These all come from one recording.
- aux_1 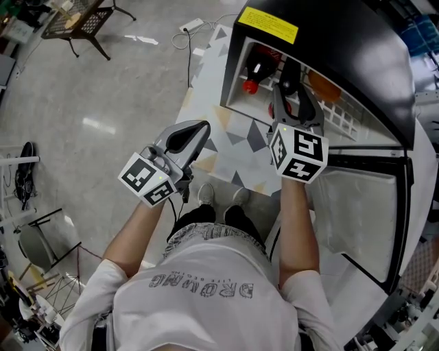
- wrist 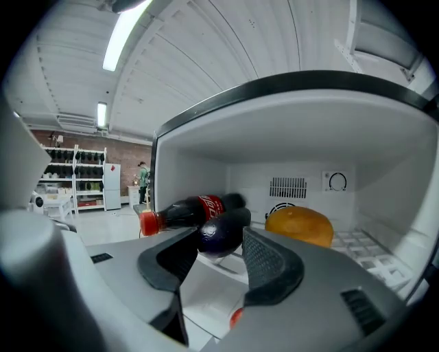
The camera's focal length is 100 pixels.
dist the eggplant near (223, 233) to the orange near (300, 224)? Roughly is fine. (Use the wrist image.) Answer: 9 centimetres
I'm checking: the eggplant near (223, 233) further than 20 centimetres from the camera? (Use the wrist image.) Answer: no
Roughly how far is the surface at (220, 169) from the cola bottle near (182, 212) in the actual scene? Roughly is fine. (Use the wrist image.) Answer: 16 centimetres
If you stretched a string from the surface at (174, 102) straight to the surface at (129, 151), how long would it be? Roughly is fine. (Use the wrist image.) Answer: 269 centimetres
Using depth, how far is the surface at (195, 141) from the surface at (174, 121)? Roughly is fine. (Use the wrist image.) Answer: 4 centimetres
